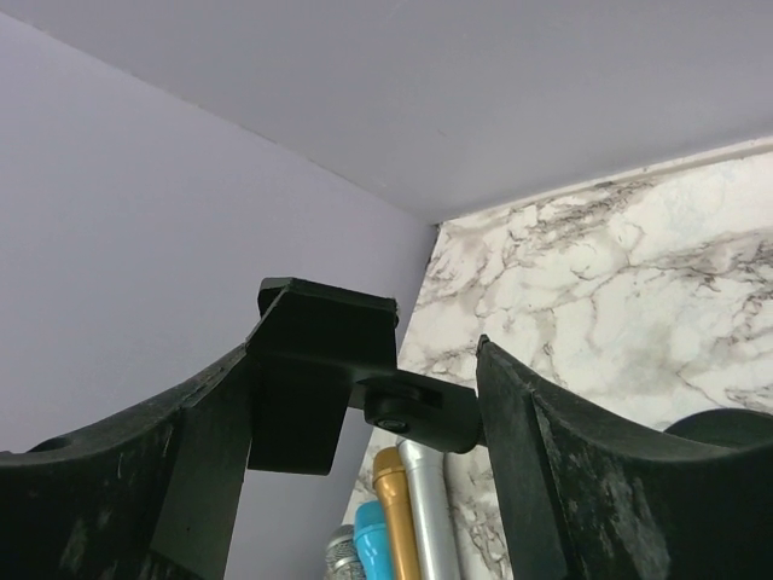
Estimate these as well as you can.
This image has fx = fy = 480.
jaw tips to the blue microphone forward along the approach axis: 33 millimetres
